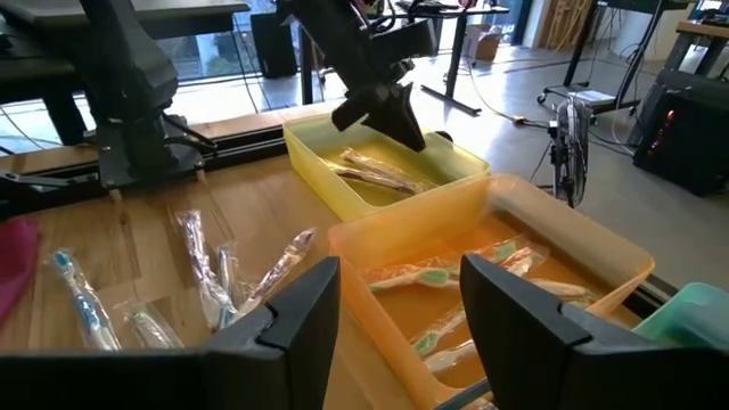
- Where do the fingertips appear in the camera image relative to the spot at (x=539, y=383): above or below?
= above
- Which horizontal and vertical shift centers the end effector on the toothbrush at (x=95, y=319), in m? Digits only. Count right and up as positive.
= -0.249, -0.147
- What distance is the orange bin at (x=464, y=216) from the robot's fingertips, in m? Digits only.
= 0.356
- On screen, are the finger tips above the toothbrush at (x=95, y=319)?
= yes
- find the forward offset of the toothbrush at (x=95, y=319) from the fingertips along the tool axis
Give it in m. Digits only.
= 0.162
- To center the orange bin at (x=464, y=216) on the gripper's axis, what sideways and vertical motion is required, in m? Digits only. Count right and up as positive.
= 0.101, -0.117
